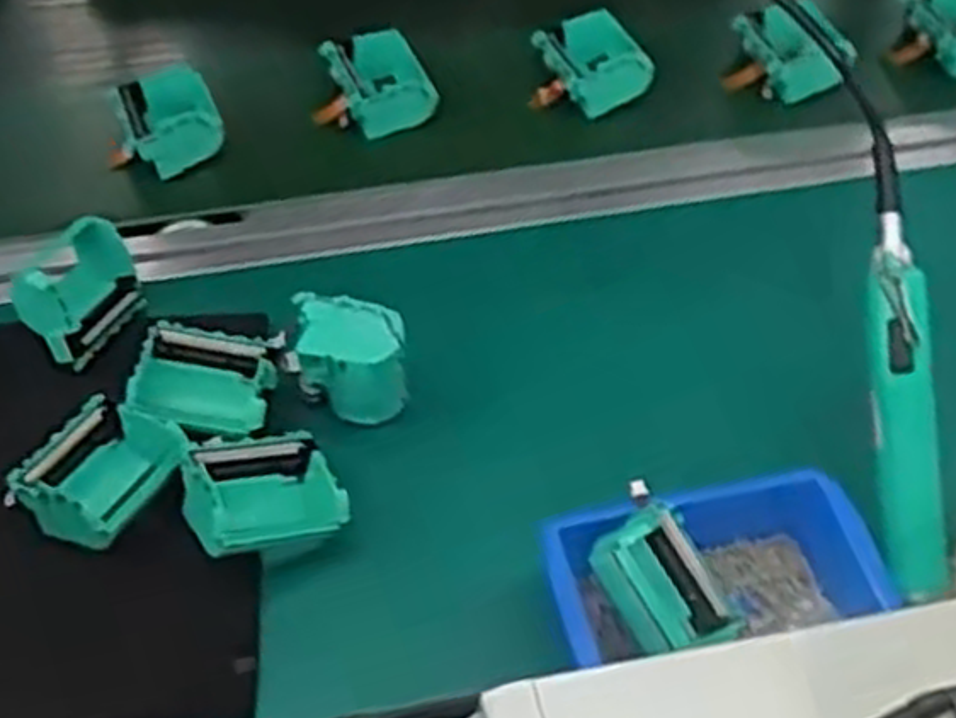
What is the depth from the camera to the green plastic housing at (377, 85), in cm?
82.5
